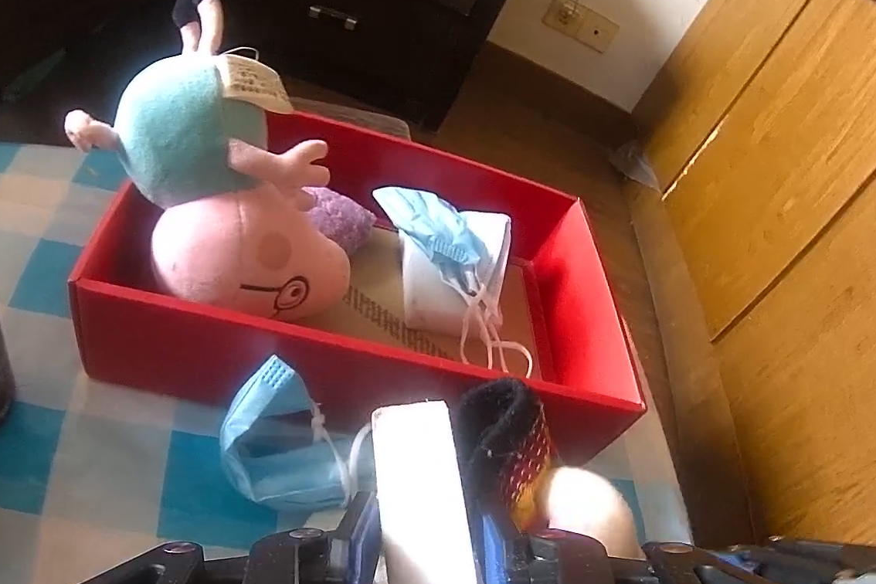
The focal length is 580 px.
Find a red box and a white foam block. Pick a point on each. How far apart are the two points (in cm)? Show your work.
Red box: pixel (145, 339), depth ≈ 23.0 cm
White foam block: pixel (428, 552), depth ≈ 11.9 cm
Gap across the image ≈ 13.6 cm
Depth gap = 23.0 − 11.9 = 11.1 cm
Total distance = √(gap across the image² + depth gap²) = √(13.6² + 11.1²) = 17.6 cm
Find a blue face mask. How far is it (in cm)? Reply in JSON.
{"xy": [282, 461], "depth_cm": 24.2}
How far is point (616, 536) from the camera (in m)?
0.22
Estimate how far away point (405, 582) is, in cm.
11.7
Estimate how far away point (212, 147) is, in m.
0.22
